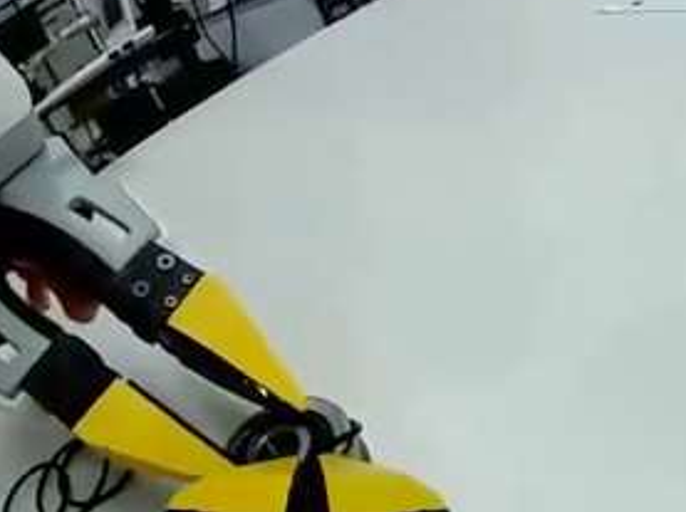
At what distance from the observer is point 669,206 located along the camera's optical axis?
0.174m

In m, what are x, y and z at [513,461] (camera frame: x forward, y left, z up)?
(0.128, -0.046, -0.055)

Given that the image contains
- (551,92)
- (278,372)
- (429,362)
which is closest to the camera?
(278,372)

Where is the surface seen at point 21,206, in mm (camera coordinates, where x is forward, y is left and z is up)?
(150, 106, 15)

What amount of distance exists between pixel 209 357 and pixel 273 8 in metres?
2.131

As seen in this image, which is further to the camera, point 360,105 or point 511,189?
point 360,105

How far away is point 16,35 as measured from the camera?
9.211ft

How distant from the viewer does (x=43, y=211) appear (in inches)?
5.96

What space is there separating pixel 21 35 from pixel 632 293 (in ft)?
12.491

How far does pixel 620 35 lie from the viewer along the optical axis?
0.314 m

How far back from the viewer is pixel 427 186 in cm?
25.8

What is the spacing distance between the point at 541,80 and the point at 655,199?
0.501 feet

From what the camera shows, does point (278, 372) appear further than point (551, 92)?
No

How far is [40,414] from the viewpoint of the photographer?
224 millimetres

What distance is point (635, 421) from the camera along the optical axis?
12.0cm

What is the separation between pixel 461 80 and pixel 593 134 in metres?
0.142

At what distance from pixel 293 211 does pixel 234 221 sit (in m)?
0.042

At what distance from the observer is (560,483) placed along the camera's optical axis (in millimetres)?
117

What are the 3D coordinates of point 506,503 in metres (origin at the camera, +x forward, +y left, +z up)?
(0.119, -0.043, -0.063)

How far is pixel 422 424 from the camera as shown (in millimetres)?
151

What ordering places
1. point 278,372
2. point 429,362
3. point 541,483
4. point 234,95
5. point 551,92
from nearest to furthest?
point 541,483 → point 278,372 → point 429,362 → point 551,92 → point 234,95

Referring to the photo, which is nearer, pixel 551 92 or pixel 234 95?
pixel 551 92

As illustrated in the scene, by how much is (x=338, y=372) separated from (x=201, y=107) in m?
0.522
